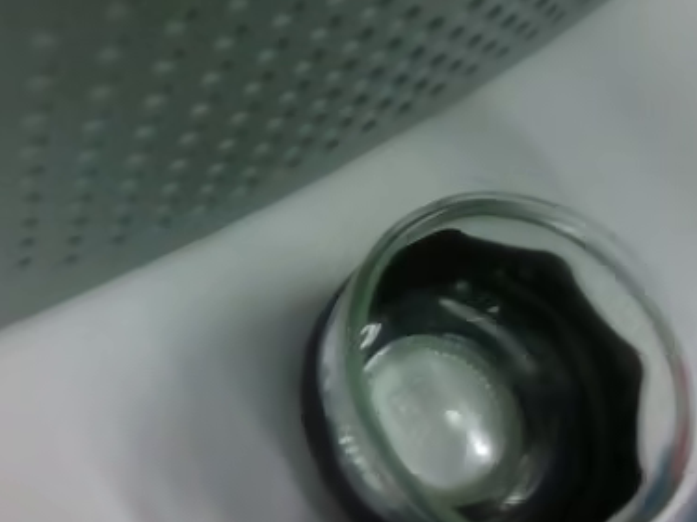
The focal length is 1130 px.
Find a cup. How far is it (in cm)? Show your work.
Position in the image: (502, 392)
Endpoints: (325, 480), (663, 312)
Size in pixels = sqrt((663 - 325)^2 + (480 - 312)^2) = 377 px
Actual size ≈ 8.4 cm
Depth = focal length * actual size / size in pixels = 1130 * 8.4 / 377 = 25.2 cm
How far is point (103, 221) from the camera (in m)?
0.210
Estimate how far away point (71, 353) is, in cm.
25.0
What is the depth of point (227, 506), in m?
0.245
